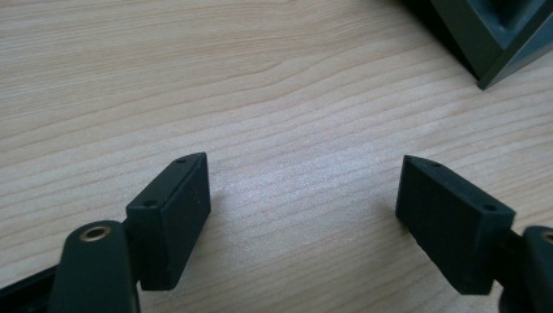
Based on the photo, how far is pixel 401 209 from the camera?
10.4 centimetres

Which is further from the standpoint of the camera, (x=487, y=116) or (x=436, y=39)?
(x=436, y=39)

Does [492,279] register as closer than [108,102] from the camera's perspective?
Yes

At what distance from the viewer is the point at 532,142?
125 mm

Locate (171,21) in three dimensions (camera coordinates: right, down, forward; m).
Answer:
(-0.060, -0.077, 0.159)

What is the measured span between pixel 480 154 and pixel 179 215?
12.5cm

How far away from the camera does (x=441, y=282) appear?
0.320 feet

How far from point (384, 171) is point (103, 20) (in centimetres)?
17.0

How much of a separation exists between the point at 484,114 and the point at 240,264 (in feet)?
0.423

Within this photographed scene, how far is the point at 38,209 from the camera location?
107mm

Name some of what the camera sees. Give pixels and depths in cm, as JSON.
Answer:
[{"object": "basket", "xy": [496, 39], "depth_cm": 12.5}]

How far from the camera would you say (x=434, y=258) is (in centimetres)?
7.5

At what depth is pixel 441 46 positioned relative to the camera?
0.153m

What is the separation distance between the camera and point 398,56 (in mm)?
149

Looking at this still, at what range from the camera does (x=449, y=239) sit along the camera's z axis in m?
0.068

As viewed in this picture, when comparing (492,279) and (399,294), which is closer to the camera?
(492,279)

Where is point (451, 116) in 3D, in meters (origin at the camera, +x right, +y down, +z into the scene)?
(0.082, -0.019, 0.131)
